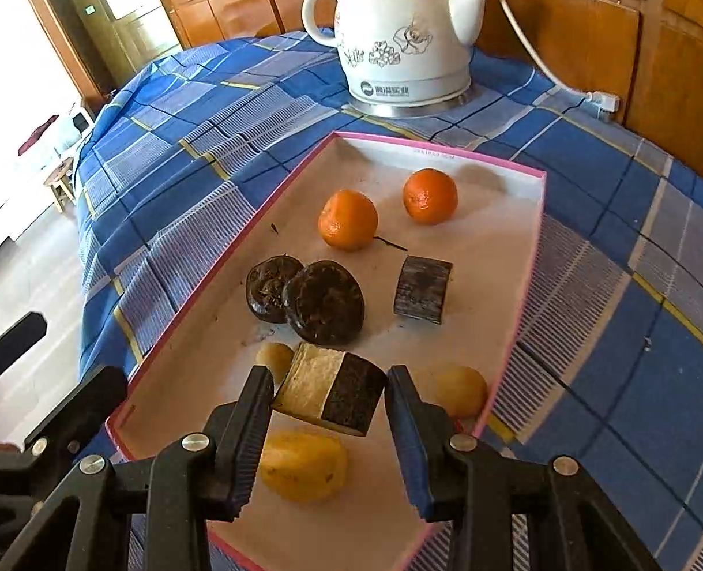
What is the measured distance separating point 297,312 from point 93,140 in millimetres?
736

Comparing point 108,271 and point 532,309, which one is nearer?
point 532,309

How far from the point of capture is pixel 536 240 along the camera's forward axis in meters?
0.193

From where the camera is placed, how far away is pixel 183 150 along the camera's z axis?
0.390m

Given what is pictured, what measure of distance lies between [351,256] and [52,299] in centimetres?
154.5

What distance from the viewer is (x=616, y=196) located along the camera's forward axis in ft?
0.793

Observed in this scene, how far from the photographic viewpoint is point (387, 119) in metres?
0.350

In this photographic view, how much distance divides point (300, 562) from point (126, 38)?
466.0 centimetres

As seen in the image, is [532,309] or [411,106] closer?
[532,309]

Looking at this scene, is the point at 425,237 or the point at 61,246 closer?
the point at 425,237

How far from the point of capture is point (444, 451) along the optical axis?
0.076 metres

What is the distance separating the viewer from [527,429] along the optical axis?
0.546ft

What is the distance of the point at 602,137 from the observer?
285 mm

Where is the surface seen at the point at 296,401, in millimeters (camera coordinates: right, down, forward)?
(-17, 36, 106)

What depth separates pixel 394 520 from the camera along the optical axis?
0.491ft

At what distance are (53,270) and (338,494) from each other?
177.2cm

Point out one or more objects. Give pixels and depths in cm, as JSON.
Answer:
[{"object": "yellow fruit", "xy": [304, 465], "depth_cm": 14.8}, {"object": "white ceramic electric kettle", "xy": [405, 32], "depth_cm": 27.2}, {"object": "pink-rimmed tray", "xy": [526, 281], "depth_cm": 18.0}]

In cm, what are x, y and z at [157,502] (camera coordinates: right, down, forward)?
(-3.7, 4.3, 5.2)
